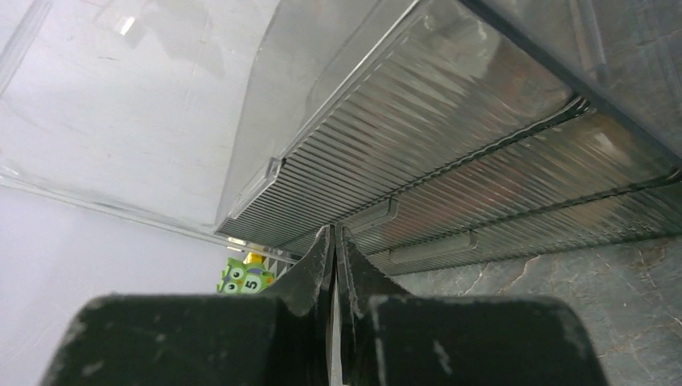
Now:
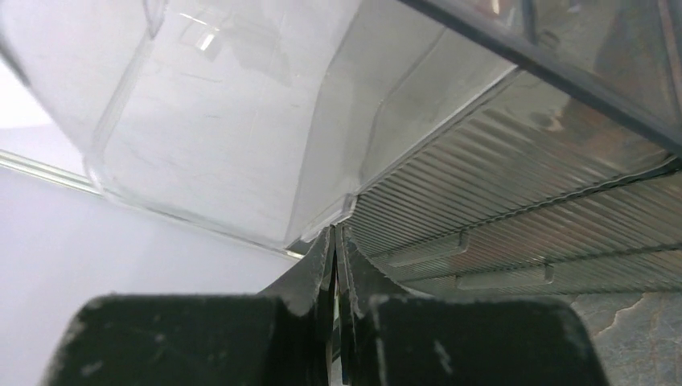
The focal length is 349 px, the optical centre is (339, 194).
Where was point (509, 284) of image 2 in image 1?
[439, 254]
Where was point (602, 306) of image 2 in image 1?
[520, 270]
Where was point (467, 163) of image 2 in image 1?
[391, 114]
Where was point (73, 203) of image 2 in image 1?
out of view
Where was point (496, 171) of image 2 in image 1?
[419, 123]
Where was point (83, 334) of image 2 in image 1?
on the gripper
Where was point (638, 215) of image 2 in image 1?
[547, 167]
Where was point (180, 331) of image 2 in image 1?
on the gripper
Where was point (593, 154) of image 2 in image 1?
[507, 99]
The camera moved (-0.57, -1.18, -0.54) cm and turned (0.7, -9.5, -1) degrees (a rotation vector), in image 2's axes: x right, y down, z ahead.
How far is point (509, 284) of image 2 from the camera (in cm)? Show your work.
Same point in image 1: (439, 254)
Lens distortion: small
Corrected for the turn = (439, 254) rotated by (-0.7, 9.5, 1) degrees = (504, 265)
Shift in y = 265 - 284 = -19 px
Pixels from centre = 265 - 194 = 71 px
Depth = (focal length * move down - pixels from centre * move ahead) / shift = (349 * (-1.18) - 71 * (-0.54)) / (-19) = (-411.82 - (-38.34)) / (-19) = -373.48 / (-19) = 19.7 cm
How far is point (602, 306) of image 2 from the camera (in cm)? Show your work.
Same point in image 1: (520, 270)
Lens distortion: small
Corrected for the turn = (520, 270) rotated by (-0.7, 9.5, 1) degrees = (600, 287)
Shift in y = 287 - 306 = -19 px
Pixels from centre = 287 - 194 = 93 px
Depth = (focal length * move down - pixels from centre * move ahead) / shift = (349 * (-1.18) - 93 * (-0.54)) / (-19) = (-411.82 - (-50.22)) / (-19) = -361.6 / (-19) = 19.0 cm
